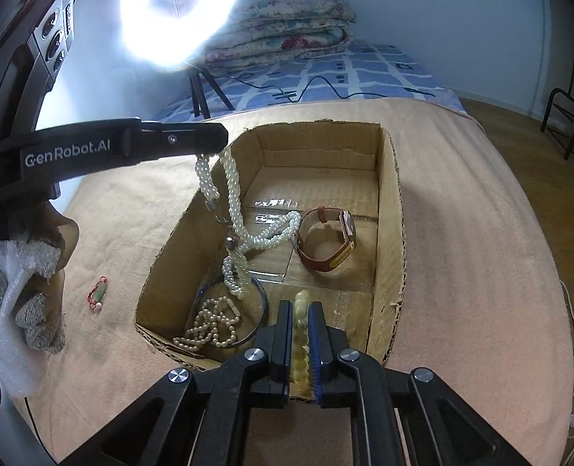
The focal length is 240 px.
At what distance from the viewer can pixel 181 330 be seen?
189 millimetres

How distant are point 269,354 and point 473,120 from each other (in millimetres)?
551

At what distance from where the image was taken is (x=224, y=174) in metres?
0.249

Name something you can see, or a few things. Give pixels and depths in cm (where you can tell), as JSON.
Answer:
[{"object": "pale yellow-green bead bracelet", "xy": [301, 336]}, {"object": "open cardboard box", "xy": [392, 190], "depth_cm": 18.7}, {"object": "dark bangle", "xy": [254, 312]}, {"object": "thick white pearl necklace", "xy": [234, 202]}, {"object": "brown-strap watch", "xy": [327, 242], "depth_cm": 22.6}, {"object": "thin pearl strand", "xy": [211, 324]}]

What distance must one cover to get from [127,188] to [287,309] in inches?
17.97

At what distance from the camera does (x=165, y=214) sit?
0.317m

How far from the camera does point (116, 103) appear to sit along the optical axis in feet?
1.971

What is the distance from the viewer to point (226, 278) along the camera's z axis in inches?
8.27

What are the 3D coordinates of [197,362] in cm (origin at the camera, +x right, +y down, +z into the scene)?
(-5.7, 8.1, 13.0)

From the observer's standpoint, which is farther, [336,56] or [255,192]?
[336,56]

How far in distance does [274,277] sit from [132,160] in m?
0.155

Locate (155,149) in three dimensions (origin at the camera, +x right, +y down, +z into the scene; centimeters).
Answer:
(-6.2, -4.0, 9.8)

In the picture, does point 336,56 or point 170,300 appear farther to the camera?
point 336,56

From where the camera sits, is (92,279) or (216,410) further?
(92,279)

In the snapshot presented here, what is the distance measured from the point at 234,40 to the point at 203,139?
1.037 metres

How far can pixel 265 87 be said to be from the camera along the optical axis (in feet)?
2.078

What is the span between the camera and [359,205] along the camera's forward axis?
0.800 ft

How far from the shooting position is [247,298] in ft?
0.656
